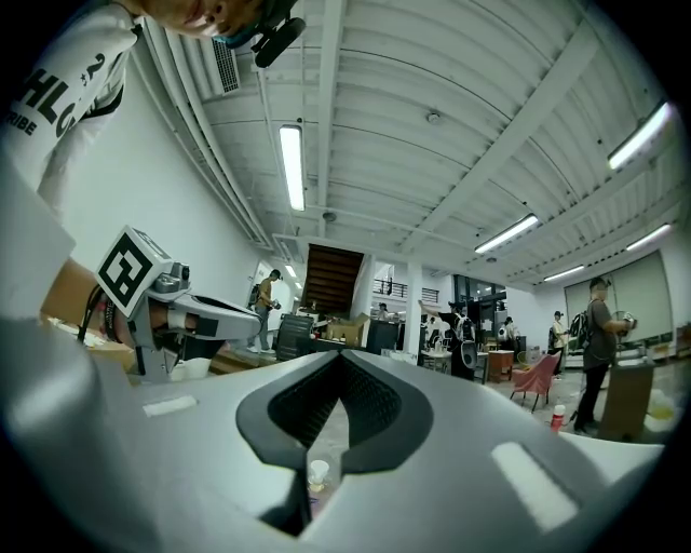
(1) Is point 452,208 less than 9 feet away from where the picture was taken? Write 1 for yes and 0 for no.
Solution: 1
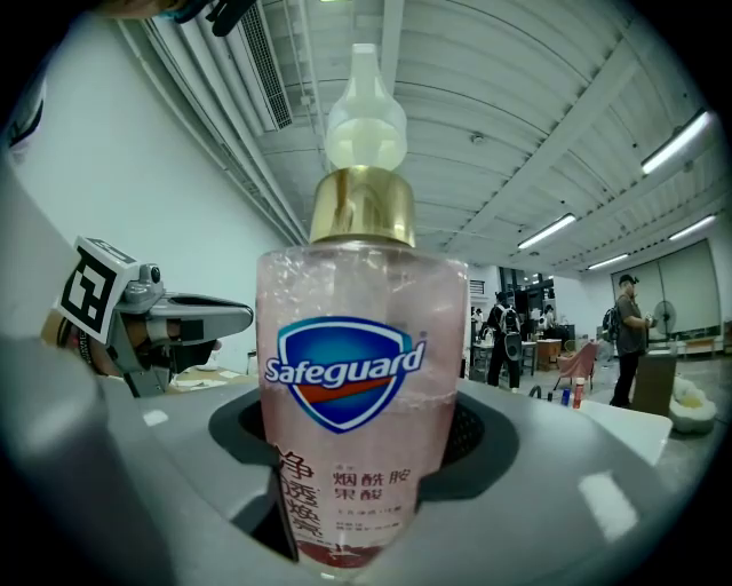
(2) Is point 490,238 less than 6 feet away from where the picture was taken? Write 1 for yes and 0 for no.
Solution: 0
